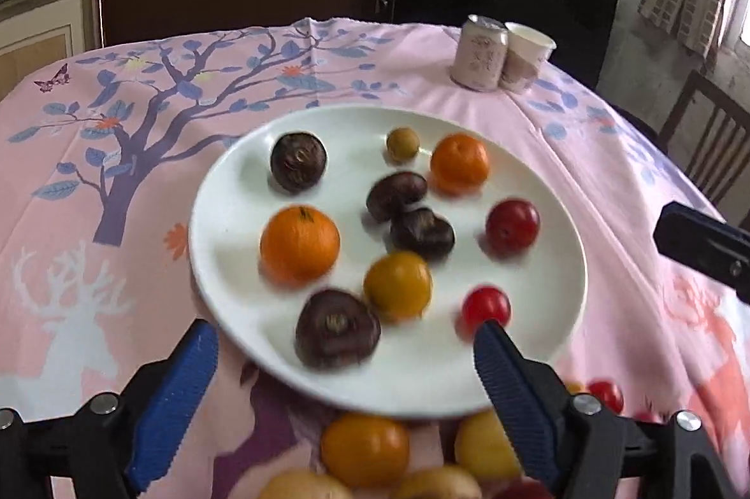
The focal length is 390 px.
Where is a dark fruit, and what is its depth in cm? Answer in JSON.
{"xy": [338, 331], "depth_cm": 18.3}
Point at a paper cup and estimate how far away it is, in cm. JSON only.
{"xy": [529, 47], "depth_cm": 42.9}
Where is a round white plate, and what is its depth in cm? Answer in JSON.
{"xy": [419, 375], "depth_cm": 19.1}
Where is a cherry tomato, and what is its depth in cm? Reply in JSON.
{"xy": [511, 225], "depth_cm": 24.3}
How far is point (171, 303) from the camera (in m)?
0.215
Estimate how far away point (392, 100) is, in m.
0.421
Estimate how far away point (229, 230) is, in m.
0.242
